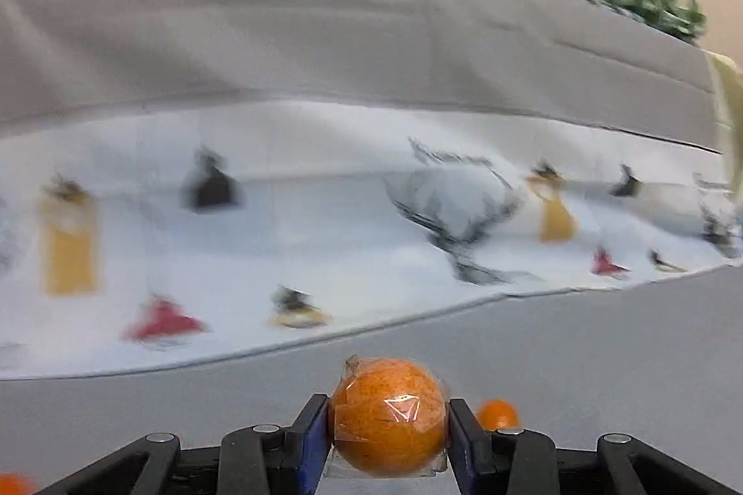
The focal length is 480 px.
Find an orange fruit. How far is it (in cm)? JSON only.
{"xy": [388, 420], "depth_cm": 11.9}
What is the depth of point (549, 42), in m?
0.60
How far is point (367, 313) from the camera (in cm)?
49.3
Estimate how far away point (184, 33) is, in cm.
43.2
